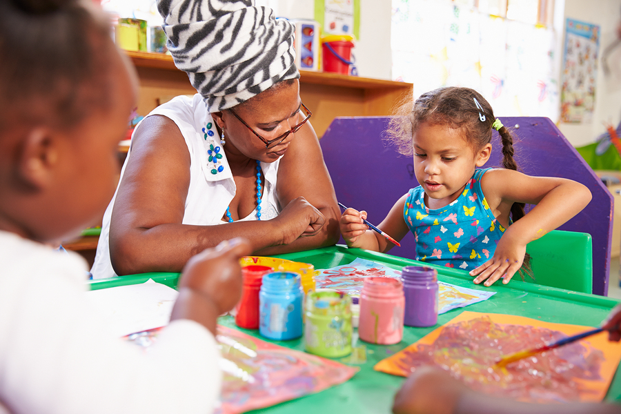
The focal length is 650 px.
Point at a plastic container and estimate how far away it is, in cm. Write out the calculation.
Position in the image: (285, 267)
Edge pixels: (241, 257), (314, 277)
Size in pixels = sqrt((314 - 241)**2 + (277 - 257)**2) = 76 px
Real size ~ 11.5 cm
Distance = focal length * real size / size in pixels = 650 * 11.5 / 76 = 98.4 cm
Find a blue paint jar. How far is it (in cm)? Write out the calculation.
Position in the image: (281, 306)
Edge pixels: (280, 340), (281, 272)
Size in pixels = sqrt((281 - 280)**2 + (340 - 272)**2) = 68 px
Real size ~ 8.3 cm
Distance = focal length * real size / size in pixels = 650 * 8.3 / 68 = 79.3 cm
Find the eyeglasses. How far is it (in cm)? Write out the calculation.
Position in the image: (280, 137)
Edge pixels: (252, 132), (312, 114)
Size in pixels = sqrt((312 - 252)**2 + (132 - 114)**2) = 63 px
Real size ~ 11.5 cm
Distance = focal length * real size / size in pixels = 650 * 11.5 / 63 = 118.7 cm
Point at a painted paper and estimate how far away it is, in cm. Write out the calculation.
Position in the image: (374, 269)
Edge pixels: (317, 270), (488, 298)
Size in pixels = sqrt((488 - 317)**2 + (298 - 270)**2) = 173 px
Real size ~ 26.9 cm
Distance = focal length * real size / size in pixels = 650 * 26.9 / 173 = 101.1 cm
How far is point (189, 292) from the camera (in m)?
0.645
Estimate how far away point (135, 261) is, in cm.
102.3
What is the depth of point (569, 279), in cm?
120.1
